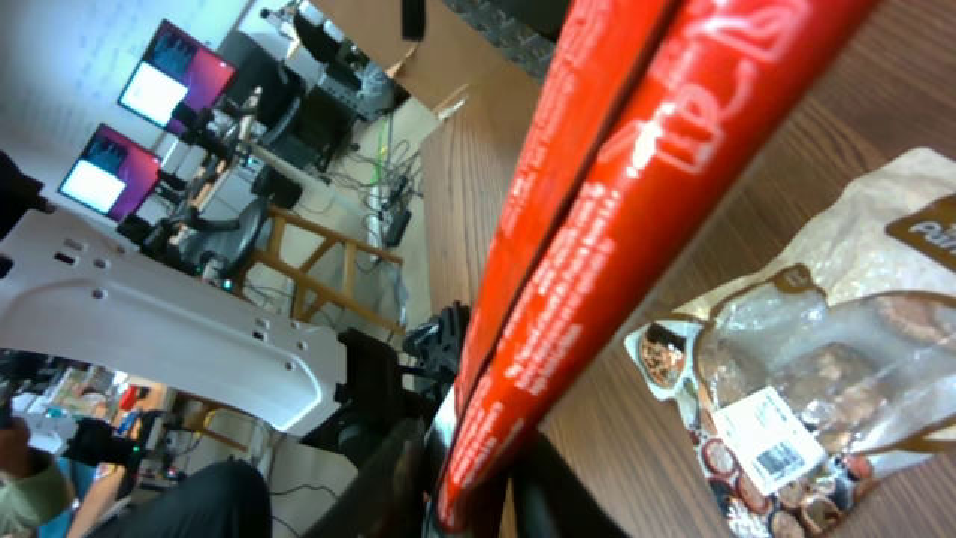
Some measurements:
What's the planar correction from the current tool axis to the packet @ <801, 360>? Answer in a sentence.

Shift 7.4 inches to the right and 3.6 inches down.

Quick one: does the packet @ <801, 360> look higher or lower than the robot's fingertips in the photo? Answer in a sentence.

In the photo, the packet @ <801, 360> appears higher than the robot's fingertips.

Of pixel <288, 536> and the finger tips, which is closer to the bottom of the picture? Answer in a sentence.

Pixel <288, 536> is closer to the bottom edge than the finger tips.

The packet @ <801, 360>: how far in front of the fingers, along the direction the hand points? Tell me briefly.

Something like 6.2 inches.

